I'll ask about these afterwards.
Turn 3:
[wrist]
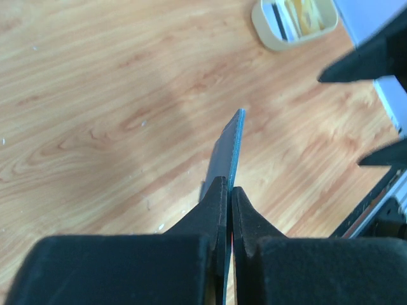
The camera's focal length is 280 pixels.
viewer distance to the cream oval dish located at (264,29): 49 cm.
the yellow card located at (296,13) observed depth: 55 cm.
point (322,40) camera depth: 58 cm.
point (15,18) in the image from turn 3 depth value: 38 cm.
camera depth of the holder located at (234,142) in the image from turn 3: 14 cm.
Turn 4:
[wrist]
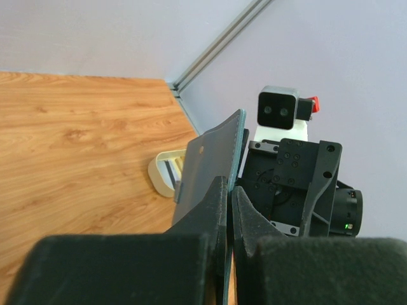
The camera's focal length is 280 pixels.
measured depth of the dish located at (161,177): 62 cm.
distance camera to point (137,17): 60 cm.
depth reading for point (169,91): 88 cm.
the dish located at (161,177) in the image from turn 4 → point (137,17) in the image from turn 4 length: 34 cm.
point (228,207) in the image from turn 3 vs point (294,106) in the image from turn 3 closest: Point (228,207) in the image from turn 3.
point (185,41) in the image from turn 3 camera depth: 46 cm.
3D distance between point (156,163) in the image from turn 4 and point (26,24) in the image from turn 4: 33 cm.
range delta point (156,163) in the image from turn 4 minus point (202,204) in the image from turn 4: 52 cm.
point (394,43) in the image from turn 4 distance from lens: 59 cm.
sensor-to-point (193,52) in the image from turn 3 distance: 46 cm.
